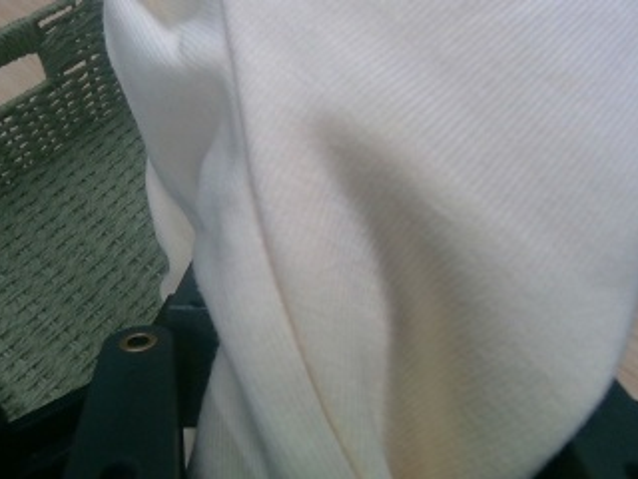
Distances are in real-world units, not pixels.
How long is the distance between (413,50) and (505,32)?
0.52 inches

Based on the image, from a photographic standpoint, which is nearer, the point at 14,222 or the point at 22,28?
the point at 22,28

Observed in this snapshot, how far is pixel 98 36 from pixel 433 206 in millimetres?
335

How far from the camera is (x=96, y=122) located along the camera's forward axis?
1.173 ft

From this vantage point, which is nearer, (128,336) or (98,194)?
(128,336)

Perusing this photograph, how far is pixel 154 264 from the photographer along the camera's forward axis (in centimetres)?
31.1

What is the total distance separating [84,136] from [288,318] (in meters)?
0.37

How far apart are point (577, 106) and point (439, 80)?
1.9 centimetres

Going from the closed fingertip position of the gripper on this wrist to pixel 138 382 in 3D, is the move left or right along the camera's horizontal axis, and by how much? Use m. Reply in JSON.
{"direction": "left", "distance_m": 0.027}

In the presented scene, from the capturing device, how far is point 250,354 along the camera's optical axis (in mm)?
59

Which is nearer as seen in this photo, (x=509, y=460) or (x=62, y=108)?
(x=509, y=460)

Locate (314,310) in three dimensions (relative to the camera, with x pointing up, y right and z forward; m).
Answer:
(-0.010, -0.001, 0.059)

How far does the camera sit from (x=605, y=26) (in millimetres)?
64

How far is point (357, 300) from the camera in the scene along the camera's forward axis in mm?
61

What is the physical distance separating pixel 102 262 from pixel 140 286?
0.04 m

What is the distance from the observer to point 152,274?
0.31m

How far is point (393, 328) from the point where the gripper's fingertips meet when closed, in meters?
0.05

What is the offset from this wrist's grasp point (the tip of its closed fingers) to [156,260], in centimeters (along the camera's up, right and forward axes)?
(-0.9, -12.0, 20.0)

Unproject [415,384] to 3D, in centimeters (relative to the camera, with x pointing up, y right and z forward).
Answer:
(-2.0, 1.3, 6.2)

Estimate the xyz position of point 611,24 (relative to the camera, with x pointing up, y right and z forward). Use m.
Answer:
(0.030, 0.041, 0.064)

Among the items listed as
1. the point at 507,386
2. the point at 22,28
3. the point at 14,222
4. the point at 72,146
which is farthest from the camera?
the point at 72,146

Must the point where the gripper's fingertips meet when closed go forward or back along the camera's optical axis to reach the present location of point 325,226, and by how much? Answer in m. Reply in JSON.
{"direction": "back", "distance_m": 0.053}

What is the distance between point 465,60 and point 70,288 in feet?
1.00

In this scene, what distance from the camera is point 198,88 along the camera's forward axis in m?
0.07

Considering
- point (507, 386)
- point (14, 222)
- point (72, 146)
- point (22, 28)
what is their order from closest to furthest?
1. point (507, 386)
2. point (22, 28)
3. point (14, 222)
4. point (72, 146)

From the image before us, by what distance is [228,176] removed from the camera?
0.06 meters

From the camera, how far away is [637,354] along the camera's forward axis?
0.36 meters
